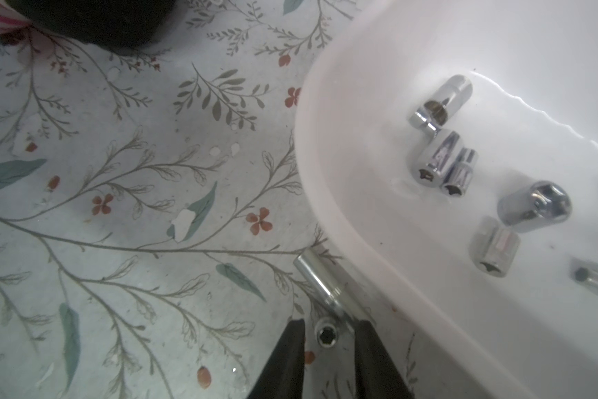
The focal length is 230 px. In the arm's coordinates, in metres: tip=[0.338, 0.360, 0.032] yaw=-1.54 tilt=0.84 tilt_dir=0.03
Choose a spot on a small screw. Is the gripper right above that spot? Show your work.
Small screw: pixel (327, 337)
Spot straight below the gripper: (328, 330)
Gap right in the picture: about -0.001 m
Gap up in the picture: about -0.003 m
Picture right, in the arm's axes = (cos(yaw), sin(yaw)) = (cos(-1.54), sin(-1.54)) = (0.031, -1.000)
Picture up, in the arm's axes = (-sin(yaw), cos(yaw)) = (1.000, 0.031)
Move = gap right * picture right + gap up * picture up = -0.001 * (0.031, -1.000) + (-0.003) * (1.000, 0.031) = (-0.003, 0.001) m
New position = tip + move = (0.338, 0.360) + (-0.003, 0.001) = (0.335, 0.361) m
Length of the move = sqrt((-0.003)^2 + 0.001^2) = 0.003 m
Lined up (within 0.02 m)? 0.003 < 0.02, so yes
